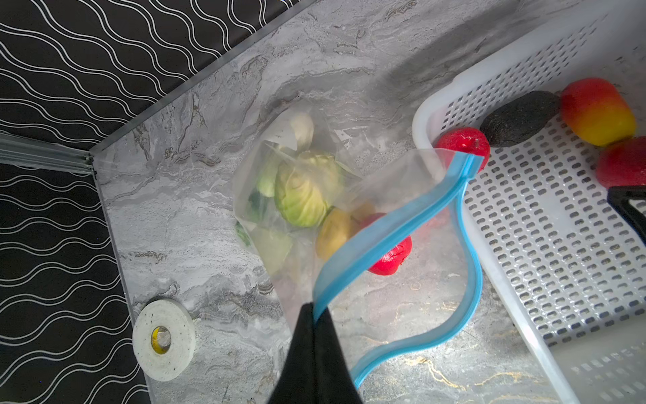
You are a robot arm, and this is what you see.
<question>What distance separates the green cabbage @ (303,195) from the white radish @ (302,129)?</question>
<answer>~0.104 m</answer>
<question>Which one is more in the foreground, the white radish or the green cabbage?</question>
<answer>The green cabbage is the nearer one.</answer>
<question>Is the green cabbage more than 0.04 m wide, edge to edge? Yes or no?</question>
<answer>yes</answer>
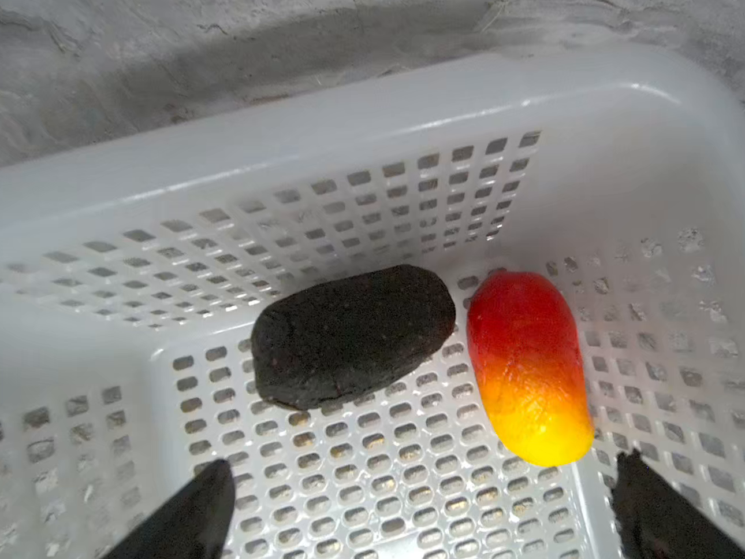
<question>Is the glossy red-to-yellow fruit more than 0.079 m wide, edge to edge? Yes or no?</question>
<answer>no</answer>
